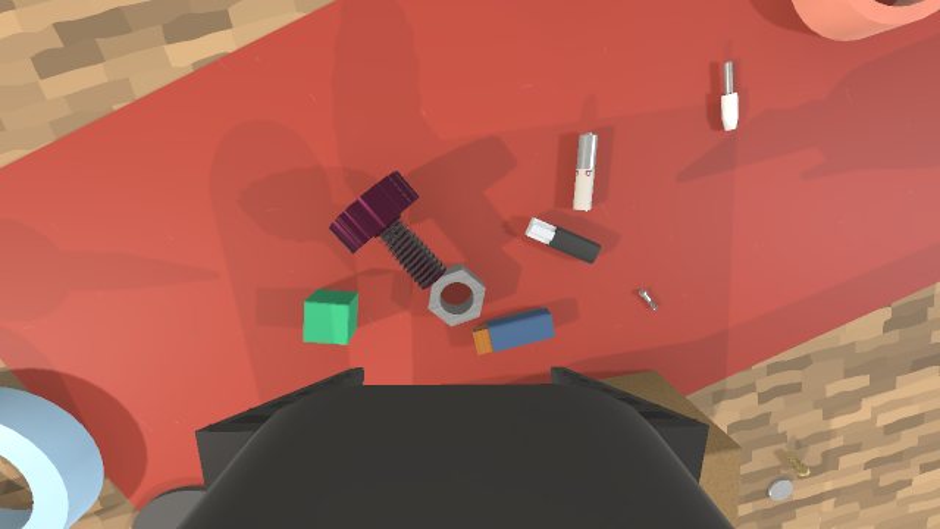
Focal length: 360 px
jaw tips to the cube seen at (331, 316) forward along the approach axis	3.3 inches
jaw tips to the bolt seen at (397, 237) forward along the approach axis	3.1 inches
jaw tips to the plug seen at (514, 331) forward along the approach axis	3.9 inches
jaw tips to the battery seen at (585, 171) forward along the approach axis	4.1 inches
jaw tips to the bolt seen at (798, 465) forward along the approach axis	4.7 inches
jaw tips to the plug seen at (729, 100) forward along the approach axis	4.4 inches
which closer to hand, the plug seen at (563, 240) or the nut seen at (460, 309)	the nut
gripper move toward the point at (617, 169)	right 3.9 inches, then up 2.8 inches, then forward 4.6 inches
